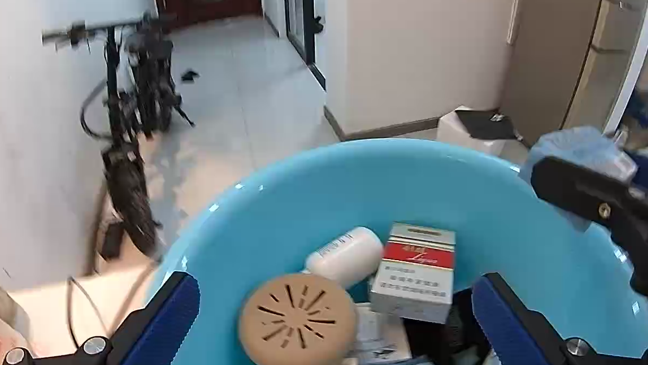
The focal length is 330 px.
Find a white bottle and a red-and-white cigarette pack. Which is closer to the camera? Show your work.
White bottle: at (345, 256), depth ~ 24.8 cm
Red-and-white cigarette pack: at (415, 274), depth ~ 22.5 cm
Comparison: 22.5 < 24.8
Closer to the camera: red-and-white cigarette pack
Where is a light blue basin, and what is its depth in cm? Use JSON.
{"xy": [445, 187], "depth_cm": 26.3}
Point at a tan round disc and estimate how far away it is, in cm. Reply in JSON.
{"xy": [297, 325], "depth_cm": 19.7}
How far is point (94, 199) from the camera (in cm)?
122.5
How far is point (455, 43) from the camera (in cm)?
144.4
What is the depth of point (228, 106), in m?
1.97
